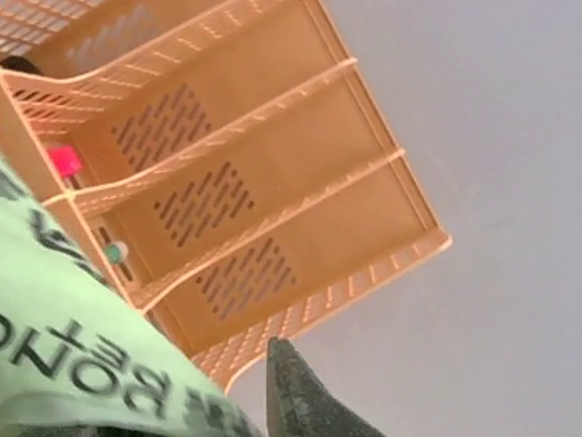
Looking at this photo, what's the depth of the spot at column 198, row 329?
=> 65.6 cm
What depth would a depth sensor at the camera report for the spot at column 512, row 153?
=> 62.8 cm
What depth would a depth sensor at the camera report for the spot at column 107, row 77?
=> 52.8 cm
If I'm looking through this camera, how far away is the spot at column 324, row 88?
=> 61.6 cm
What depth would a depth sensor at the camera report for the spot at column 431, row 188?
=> 63.8 cm
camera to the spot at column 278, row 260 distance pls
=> 64.1 cm
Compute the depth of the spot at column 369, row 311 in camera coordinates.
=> 65.5 cm
